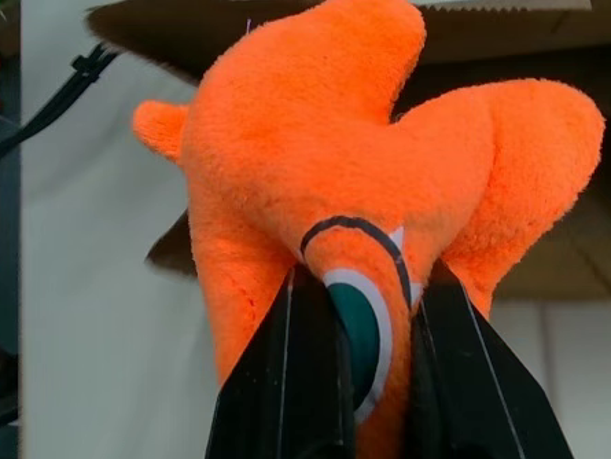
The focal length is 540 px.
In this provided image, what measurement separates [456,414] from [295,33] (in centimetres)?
7.9

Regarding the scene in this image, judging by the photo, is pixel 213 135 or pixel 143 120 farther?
pixel 143 120

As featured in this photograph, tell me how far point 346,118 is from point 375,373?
4.6 cm

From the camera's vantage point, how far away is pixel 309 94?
98mm

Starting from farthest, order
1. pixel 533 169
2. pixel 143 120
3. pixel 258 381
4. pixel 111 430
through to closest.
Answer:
pixel 111 430
pixel 143 120
pixel 533 169
pixel 258 381

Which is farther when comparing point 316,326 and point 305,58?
point 305,58

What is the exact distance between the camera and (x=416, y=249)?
0.247 ft

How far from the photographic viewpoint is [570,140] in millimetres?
94

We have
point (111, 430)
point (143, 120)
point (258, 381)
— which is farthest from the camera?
point (111, 430)

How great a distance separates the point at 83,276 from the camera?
0.267 m

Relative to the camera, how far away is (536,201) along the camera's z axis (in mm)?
91

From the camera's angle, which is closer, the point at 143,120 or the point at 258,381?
the point at 258,381

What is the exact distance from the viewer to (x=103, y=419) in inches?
8.83

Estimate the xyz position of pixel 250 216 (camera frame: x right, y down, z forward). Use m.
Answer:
(-0.009, -0.002, 0.093)

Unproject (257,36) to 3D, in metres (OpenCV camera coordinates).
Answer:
(-0.010, -0.040, 0.111)

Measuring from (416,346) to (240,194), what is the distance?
41mm

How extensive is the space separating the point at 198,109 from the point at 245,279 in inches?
1.43

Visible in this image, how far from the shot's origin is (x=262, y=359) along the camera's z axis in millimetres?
64

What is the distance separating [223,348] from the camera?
10.1 centimetres

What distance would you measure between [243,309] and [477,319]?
41 millimetres

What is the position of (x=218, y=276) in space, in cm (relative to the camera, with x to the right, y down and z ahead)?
(-1.6, 0.9, 10.0)

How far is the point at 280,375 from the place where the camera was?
62mm

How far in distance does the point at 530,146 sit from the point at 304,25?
0.169 feet
